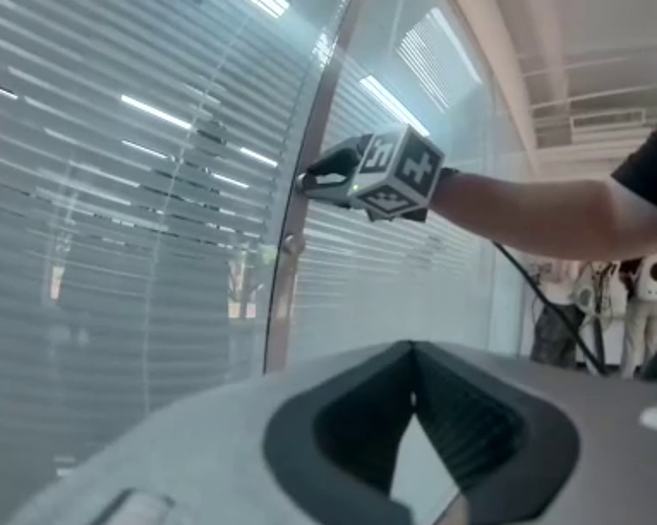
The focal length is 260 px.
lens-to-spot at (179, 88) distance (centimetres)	29.3
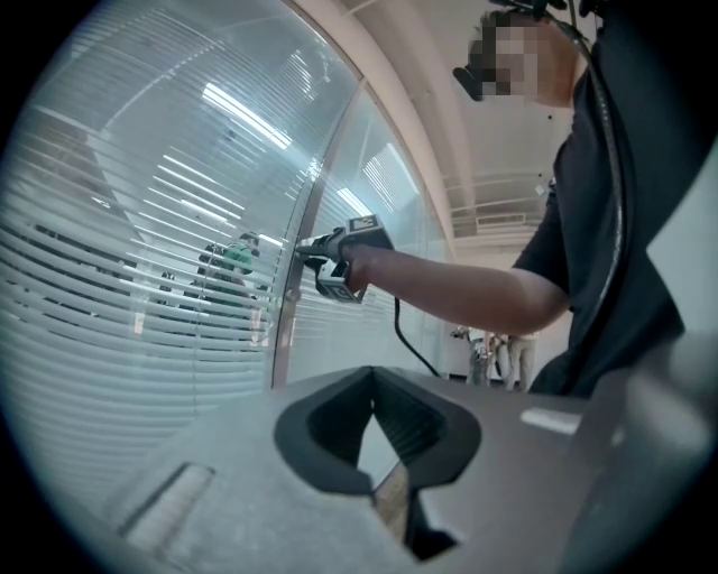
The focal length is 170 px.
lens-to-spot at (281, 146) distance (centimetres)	35.4
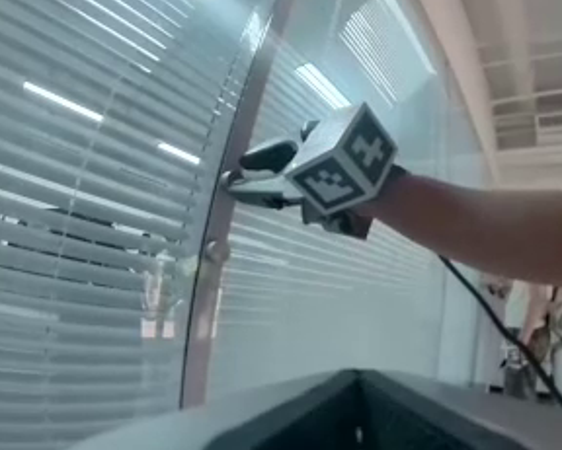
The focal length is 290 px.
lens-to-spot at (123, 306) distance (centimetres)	32.9
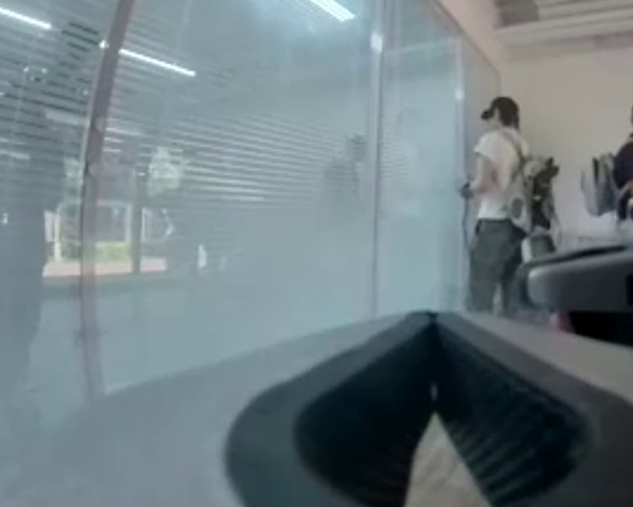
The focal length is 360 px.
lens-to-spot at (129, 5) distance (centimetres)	74.4
